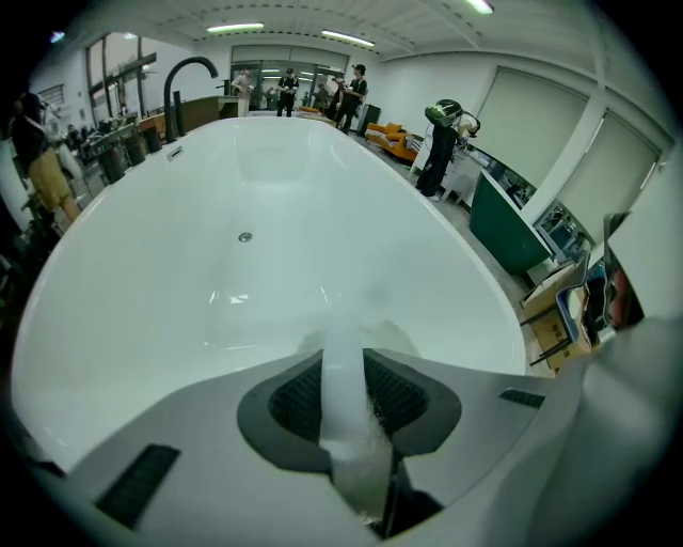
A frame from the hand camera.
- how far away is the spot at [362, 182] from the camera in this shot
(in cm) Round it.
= 44
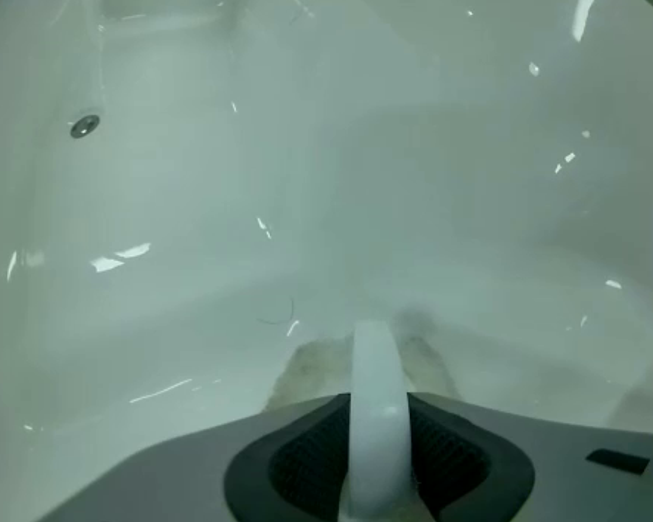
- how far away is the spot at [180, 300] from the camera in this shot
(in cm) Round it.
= 27
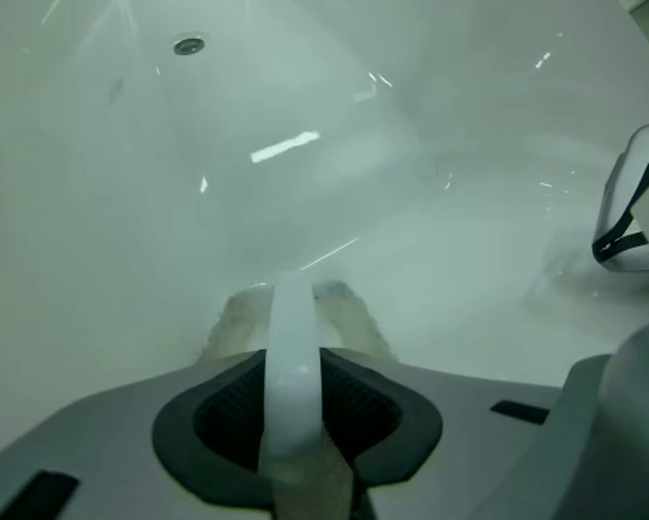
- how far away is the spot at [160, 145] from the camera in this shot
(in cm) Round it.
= 21
